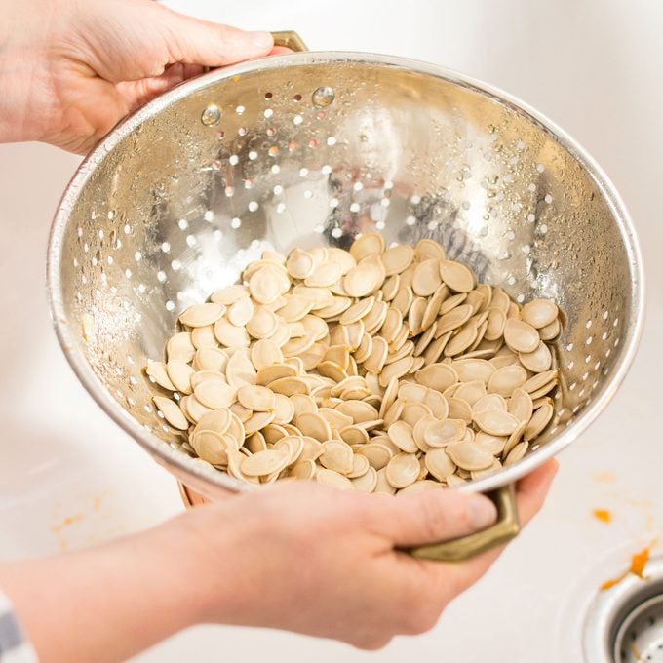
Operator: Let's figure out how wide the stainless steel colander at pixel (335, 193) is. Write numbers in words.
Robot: Ten inches.
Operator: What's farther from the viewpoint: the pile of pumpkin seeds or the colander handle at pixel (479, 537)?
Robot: The pile of pumpkin seeds.
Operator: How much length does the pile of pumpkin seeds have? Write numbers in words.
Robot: Seven inches.
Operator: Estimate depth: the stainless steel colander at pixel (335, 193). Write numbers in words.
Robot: Twenty-seven inches.
